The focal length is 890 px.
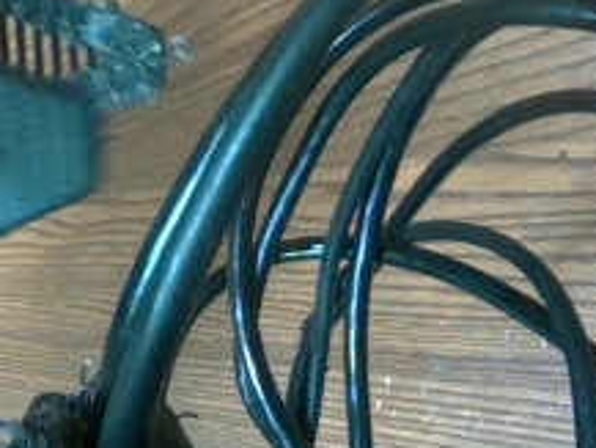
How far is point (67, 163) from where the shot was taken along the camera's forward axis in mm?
127

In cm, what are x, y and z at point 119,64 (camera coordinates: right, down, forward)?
(-4.5, -4.0, 22.0)

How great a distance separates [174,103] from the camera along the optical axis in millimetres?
438

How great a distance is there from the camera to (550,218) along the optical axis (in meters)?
0.329

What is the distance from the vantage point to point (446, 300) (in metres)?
0.353

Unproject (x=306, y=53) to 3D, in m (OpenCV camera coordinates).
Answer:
(0.001, -0.016, 0.084)

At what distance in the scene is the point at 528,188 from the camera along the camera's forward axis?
33.3cm

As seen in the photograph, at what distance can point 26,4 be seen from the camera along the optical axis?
8.36 inches

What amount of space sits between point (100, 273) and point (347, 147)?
0.550 ft

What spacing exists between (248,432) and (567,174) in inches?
7.13

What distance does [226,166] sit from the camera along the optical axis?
3.25 inches

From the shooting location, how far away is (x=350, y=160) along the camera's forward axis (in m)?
0.377

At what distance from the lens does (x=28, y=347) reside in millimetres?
512

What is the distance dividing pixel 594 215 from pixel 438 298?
65mm

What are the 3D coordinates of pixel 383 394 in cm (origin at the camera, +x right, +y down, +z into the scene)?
(3.1, 6.5, 37.1)
